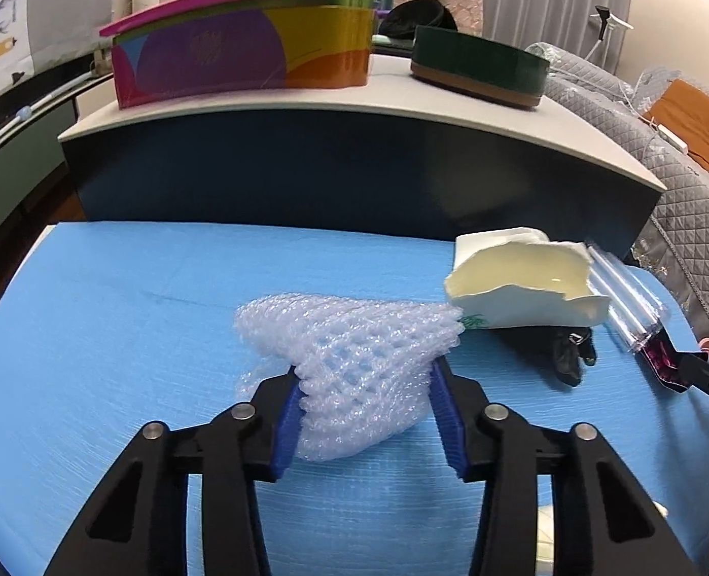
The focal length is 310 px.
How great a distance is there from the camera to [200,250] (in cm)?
22.0

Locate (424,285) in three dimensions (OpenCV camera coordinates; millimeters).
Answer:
(48, -2, 210)

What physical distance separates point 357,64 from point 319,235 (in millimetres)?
138

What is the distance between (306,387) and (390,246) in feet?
0.51

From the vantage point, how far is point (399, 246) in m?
0.23

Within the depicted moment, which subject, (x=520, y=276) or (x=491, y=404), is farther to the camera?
(x=520, y=276)

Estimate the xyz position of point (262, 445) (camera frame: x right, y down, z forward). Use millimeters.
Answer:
(-23, 40, 69)

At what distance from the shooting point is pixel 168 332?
0.17m

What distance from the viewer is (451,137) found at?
17.9cm

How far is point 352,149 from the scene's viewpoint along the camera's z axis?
0.632 ft

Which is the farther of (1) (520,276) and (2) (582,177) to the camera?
(2) (582,177)

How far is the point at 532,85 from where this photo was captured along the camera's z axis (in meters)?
0.21

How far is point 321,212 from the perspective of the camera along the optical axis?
231mm

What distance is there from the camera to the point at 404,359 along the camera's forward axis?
109 millimetres

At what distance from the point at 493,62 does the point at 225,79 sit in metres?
0.22

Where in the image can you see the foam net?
(356, 350)

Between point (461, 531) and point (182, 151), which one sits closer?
point (461, 531)

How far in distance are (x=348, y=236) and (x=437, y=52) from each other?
0.620ft
